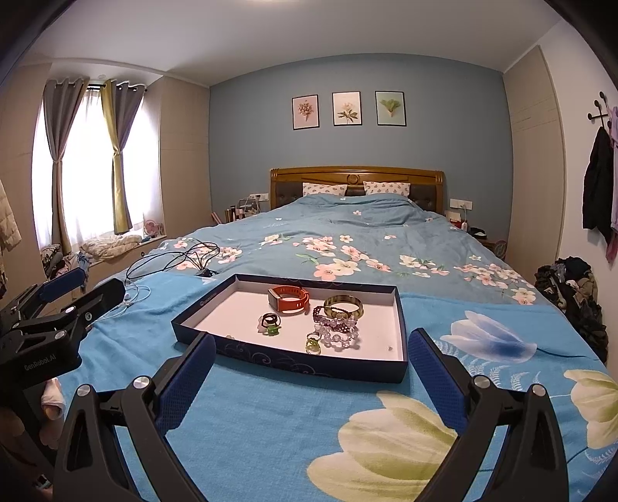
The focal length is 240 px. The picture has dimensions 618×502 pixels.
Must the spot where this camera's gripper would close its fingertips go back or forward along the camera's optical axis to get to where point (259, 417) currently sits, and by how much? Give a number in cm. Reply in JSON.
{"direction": "forward", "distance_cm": 5.6}

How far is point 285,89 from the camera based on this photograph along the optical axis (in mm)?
2100

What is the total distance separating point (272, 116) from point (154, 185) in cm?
152.7

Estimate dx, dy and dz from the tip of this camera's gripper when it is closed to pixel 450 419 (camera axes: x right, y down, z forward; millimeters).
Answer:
(49, 17, -69)

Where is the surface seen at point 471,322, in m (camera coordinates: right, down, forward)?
(0.251, 0.085, 0.302)

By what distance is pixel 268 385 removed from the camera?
0.738ft

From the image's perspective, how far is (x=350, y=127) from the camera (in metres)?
2.08

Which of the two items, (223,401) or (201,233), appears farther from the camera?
(201,233)

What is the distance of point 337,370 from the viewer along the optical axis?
228 millimetres

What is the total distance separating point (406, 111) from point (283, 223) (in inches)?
70.55

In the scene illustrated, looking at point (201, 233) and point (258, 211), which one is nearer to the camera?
point (201, 233)

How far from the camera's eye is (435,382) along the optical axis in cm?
7.7

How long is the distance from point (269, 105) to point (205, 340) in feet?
9.42

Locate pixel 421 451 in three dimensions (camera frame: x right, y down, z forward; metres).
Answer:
(0.092, 0.152, 0.135)

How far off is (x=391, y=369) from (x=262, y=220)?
4.856 ft

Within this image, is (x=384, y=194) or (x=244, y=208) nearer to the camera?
(x=384, y=194)

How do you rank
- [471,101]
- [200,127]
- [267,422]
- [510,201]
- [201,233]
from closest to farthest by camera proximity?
[267,422]
[201,233]
[471,101]
[510,201]
[200,127]

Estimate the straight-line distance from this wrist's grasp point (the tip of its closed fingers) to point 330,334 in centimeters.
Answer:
19.0

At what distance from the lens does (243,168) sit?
8.486 feet

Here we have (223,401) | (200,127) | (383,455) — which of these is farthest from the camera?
(200,127)

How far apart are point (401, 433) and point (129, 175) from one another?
292.8 centimetres

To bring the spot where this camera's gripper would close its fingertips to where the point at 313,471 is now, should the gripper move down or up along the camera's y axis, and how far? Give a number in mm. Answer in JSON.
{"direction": "down", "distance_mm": 121}

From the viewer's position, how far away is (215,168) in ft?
8.86

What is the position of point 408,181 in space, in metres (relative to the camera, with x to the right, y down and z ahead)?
(0.921, -0.814, 2.002)

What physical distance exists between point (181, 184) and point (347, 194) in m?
1.87

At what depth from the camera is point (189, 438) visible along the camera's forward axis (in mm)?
151

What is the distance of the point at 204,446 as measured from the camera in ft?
0.48
